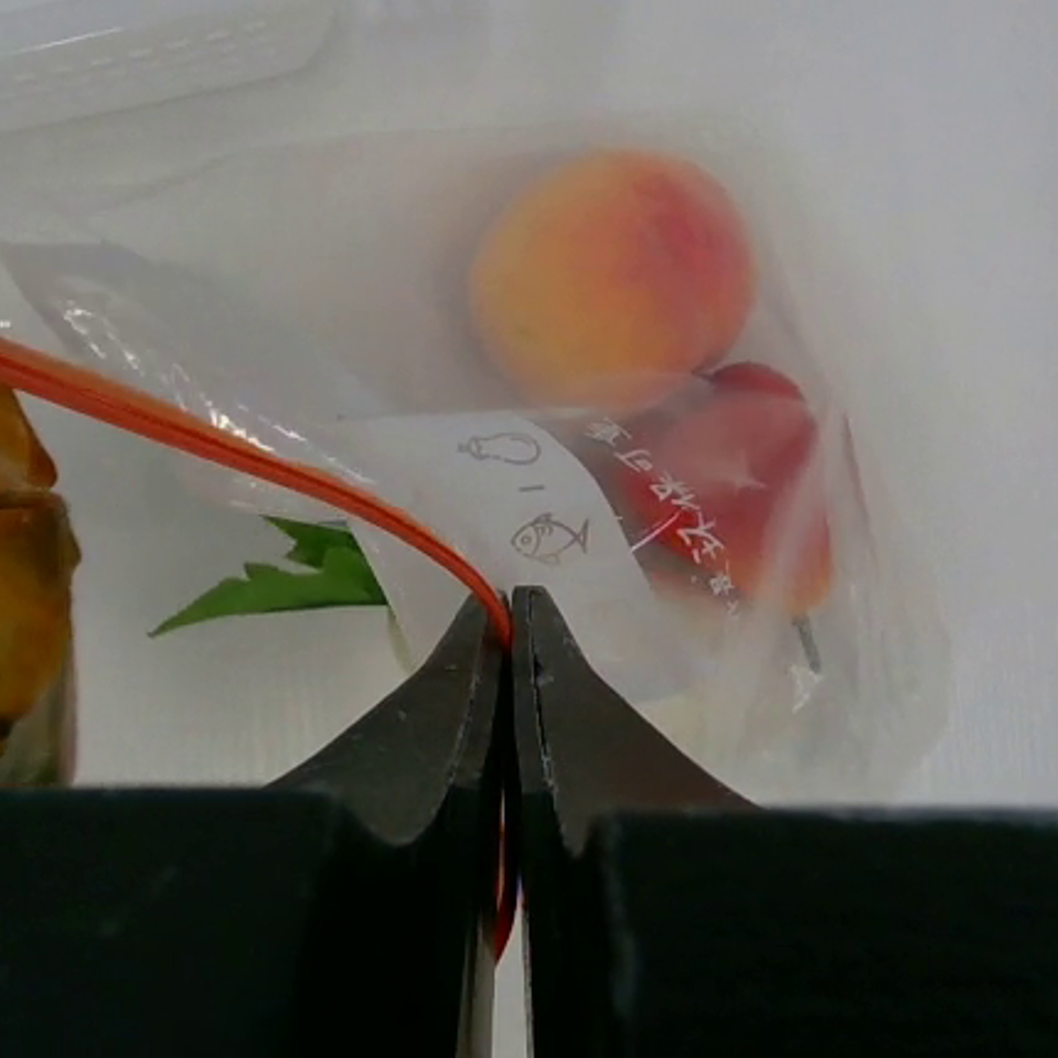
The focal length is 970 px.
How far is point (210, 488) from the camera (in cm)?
30.0
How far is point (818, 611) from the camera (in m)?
0.320
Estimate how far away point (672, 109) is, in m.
0.335
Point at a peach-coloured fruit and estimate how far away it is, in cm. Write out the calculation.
Pixel: (613, 276)
Edge pixels: (497, 363), (729, 198)
Apparent size = √((729 − 497)² + (363 − 198)²) = 285 px
Physical size ≈ 9.9 cm
Depth = focal length × physical size ÷ apparent size = 970 × 9.9 ÷ 285 = 33.7 cm
